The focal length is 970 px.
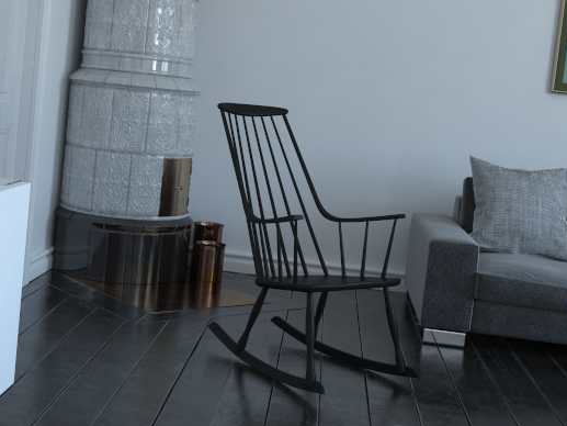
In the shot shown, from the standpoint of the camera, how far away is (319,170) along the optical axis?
5553 millimetres

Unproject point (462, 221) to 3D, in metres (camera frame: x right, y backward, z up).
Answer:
(0.94, -5.15, -0.04)

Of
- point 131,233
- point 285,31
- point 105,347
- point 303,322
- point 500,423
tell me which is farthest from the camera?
point 285,31

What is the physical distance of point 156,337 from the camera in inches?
159

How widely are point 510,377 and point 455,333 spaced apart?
437 millimetres

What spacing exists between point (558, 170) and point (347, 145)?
1.17 meters

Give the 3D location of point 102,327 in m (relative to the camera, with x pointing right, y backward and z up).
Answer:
(-0.77, -4.10, -0.49)

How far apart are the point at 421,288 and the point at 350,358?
2.31 feet

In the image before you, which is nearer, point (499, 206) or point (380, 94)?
point (499, 206)

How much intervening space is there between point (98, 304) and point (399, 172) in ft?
6.44

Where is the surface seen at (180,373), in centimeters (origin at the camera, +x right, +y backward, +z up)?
(-39, -362, -60)

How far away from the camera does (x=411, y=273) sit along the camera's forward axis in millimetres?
5065

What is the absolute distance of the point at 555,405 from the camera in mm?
3763

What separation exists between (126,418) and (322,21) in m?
3.04

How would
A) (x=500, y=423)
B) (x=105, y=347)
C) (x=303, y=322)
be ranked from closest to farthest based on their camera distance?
(x=500, y=423) → (x=105, y=347) → (x=303, y=322)

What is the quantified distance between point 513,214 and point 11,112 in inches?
97.4

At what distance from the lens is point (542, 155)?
5.48 metres

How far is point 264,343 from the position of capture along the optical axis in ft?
13.7

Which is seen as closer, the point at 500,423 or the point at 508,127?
the point at 500,423

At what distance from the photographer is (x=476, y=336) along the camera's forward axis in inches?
187

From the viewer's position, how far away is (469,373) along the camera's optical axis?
13.3 ft

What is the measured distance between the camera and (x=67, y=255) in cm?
504

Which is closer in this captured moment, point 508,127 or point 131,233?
point 131,233
